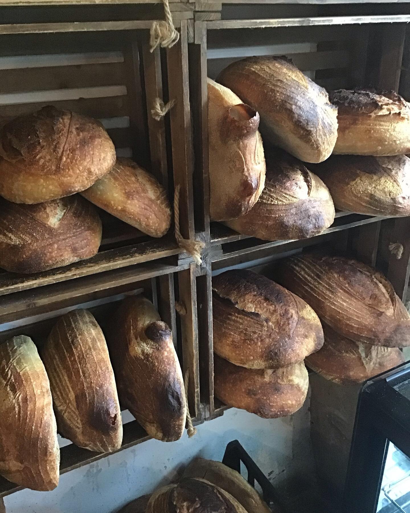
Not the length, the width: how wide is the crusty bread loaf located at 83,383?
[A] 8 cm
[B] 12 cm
[B]

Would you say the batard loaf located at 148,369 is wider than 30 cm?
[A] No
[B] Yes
[A]

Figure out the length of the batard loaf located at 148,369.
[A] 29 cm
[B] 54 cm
[A]

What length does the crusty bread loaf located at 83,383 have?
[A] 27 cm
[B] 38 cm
[A]

